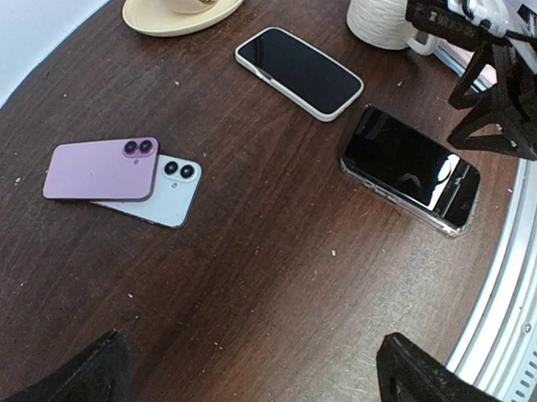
Question: Does the white mug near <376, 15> lie within 10in of the gripper's fingertips in a direct line?
Answer: No.

Question: gripper goes 12in forward, fingertips short of the black phone near <396, 161>?
Answer: No.

Question: For the black phone near <396, 161>, the stationary target, which direction must the purple phone near <115, 169> be moved horizontally in the image?
Answer: Right.

Question: Which way, left or right, should the purple phone near <115, 169> be dragged across the image to reach the white case near <323, 117>?
Answer: Right.

Question: Which vertical direction in image space increases the gripper's clearance from the white case near <323, 117>?
Answer: Down.

